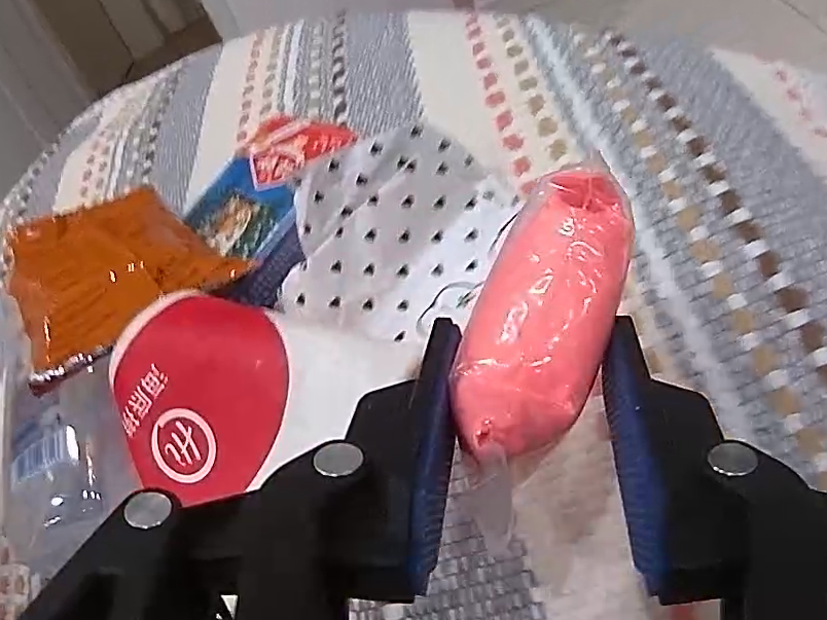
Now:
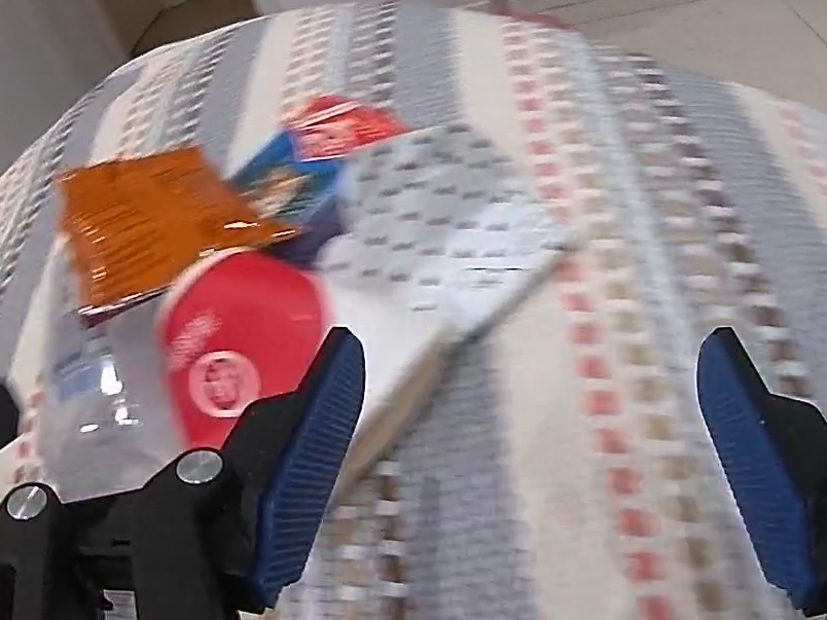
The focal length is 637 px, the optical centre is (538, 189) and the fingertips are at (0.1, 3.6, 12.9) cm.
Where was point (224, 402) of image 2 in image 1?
[186, 466]
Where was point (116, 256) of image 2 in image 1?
[63, 316]
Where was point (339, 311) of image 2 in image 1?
[301, 351]
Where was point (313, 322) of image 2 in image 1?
[271, 366]
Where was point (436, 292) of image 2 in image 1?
[408, 317]
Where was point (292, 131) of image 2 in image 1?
[247, 157]
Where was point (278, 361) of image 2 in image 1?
[235, 415]
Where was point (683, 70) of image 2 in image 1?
[661, 43]
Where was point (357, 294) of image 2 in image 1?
[320, 330]
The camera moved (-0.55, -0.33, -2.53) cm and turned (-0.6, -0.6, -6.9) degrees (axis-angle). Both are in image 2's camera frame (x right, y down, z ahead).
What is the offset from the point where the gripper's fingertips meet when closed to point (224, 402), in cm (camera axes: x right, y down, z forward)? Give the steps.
Same point in image 1: (186, 466)
Lens distortion: too large to triangulate
Depth by eye ≈ 16.2 cm
Right of the camera ≈ -9.2 cm
Down from the camera ≈ 6.2 cm
From the fingertips = (right, down, depth) - fingertips = (-9.2, 6.2, 16.2) - (0.1, 3.6, 12.9) = (-9.3, 2.6, 3.3) cm
Between the fingers? no
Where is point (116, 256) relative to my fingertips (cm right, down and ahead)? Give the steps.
Same point in image 1: (63, 316)
Lens distortion: too large to triangulate
Depth by eye ≈ 18.5 cm
Right of the camera ≈ -14.7 cm
Down from the camera ≈ 2.3 cm
From the fingertips = (right, down, depth) - fingertips = (-14.7, 2.3, 18.5) - (0.1, 3.6, 12.9) = (-14.8, -1.3, 5.6) cm
Between the fingers? no
